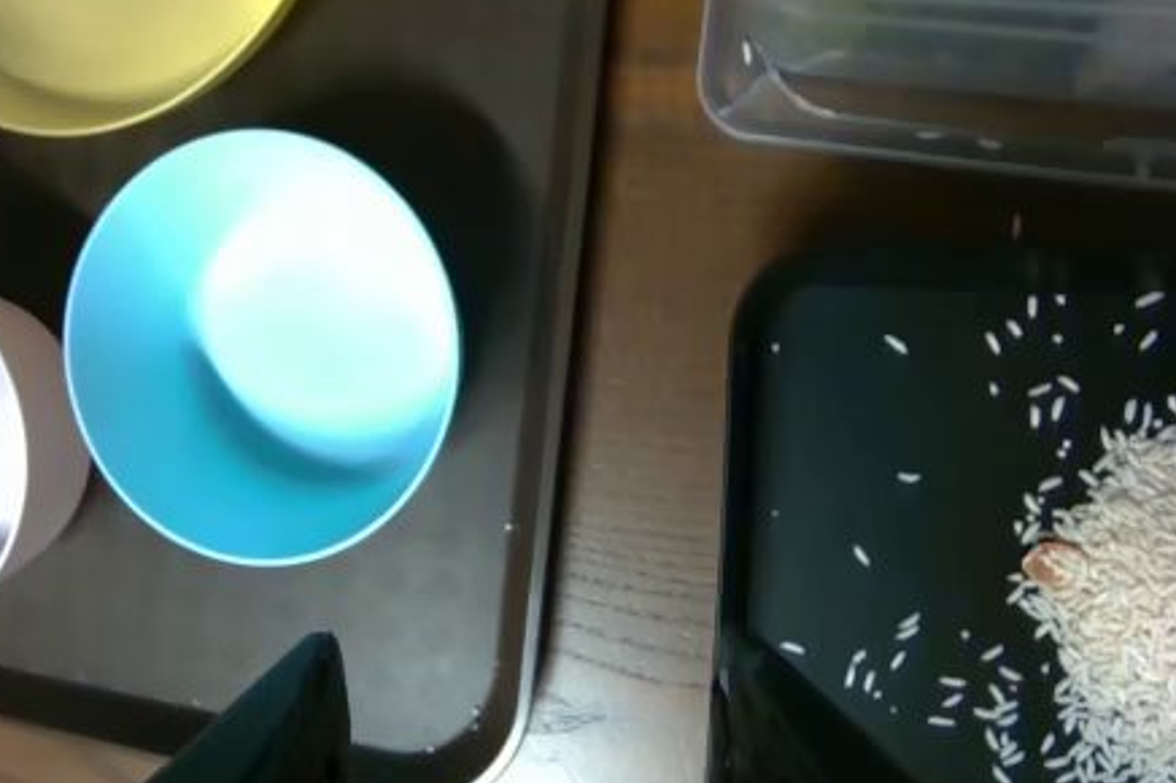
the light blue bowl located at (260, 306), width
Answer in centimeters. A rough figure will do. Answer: 11 centimeters
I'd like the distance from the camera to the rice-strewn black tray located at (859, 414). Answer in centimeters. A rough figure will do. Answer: 25 centimeters
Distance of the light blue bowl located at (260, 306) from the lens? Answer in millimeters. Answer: 287 millimeters
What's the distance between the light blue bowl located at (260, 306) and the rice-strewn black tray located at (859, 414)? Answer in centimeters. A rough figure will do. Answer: 19 centimeters
